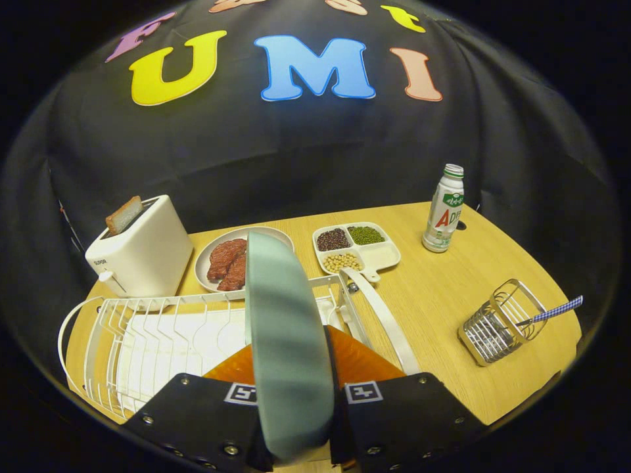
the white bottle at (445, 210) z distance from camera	334 millimeters
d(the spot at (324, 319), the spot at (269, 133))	539 millimeters
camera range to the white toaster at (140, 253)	246 millimeters
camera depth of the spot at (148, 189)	493 millimeters
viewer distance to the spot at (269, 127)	514 millimeters
